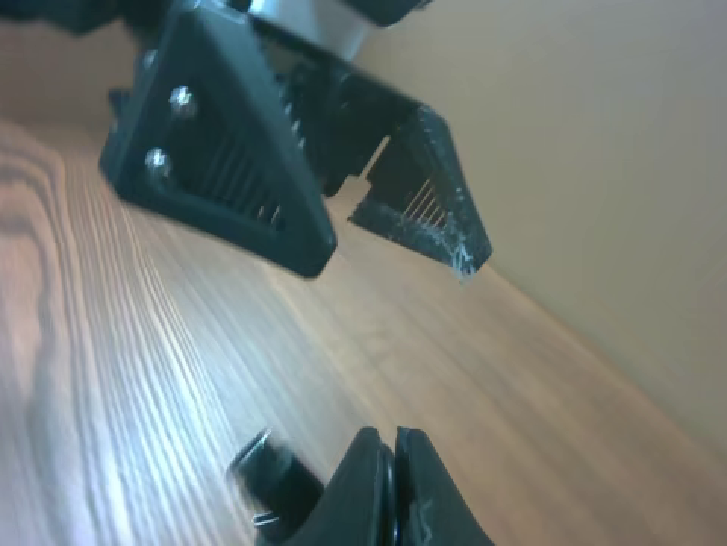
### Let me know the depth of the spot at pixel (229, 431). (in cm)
45.3

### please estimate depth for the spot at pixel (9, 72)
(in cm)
77.4

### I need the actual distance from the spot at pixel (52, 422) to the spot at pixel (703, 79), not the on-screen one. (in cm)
75.4

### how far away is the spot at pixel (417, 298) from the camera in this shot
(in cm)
70.0

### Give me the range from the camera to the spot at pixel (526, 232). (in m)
0.777

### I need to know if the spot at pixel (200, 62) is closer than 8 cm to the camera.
no

